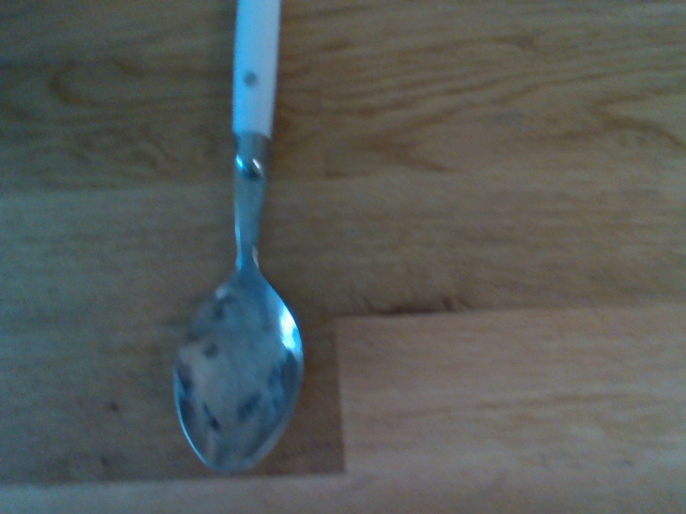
- need distance point (203, 50) to the spoon near (238, 387)
(in millimeters) Spell it out.
- One hundred thirty-two millimetres.
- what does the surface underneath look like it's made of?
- wood, in joined planks
- Need depth of point (523, 218) from the camera. (in millimeters) Spell it out.
- Two hundred thirty-seven millimetres.
- Depth of point (656, 319) from the viewer, in millimeters? Spell it out.
- Two hundred twenty-eight millimetres.
- Looking at this photo, what's the depth of the spoon near (238, 387), in millimeters? Spell it out.
- Two hundred twenty millimetres.
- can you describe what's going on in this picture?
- a spoon with a white handle is lying on a wooden surface, with its bowl toward the bottom of the picture and its handle running off the top edge. the picture is a bit blurry, and nothing else is on the surface.
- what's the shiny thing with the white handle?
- it's a spoon.
